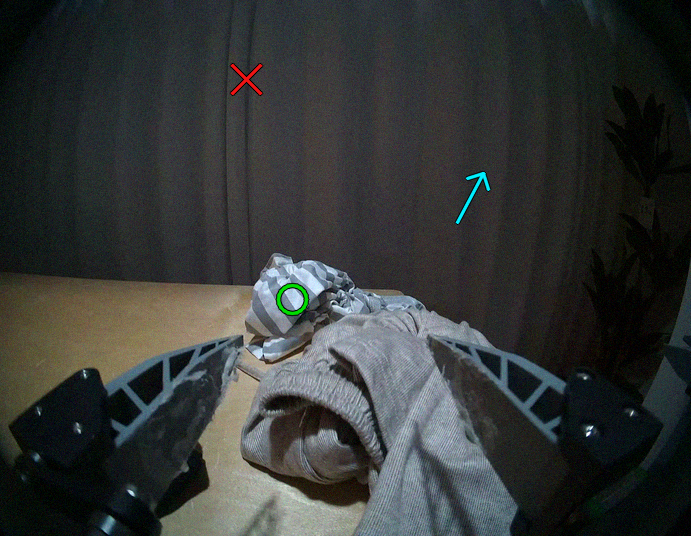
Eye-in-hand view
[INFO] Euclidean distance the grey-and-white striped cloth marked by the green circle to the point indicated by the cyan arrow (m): 1.036
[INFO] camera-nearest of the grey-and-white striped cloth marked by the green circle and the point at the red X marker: grey-and-white striped cloth marked by the green circle
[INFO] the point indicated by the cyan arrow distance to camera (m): 1.022
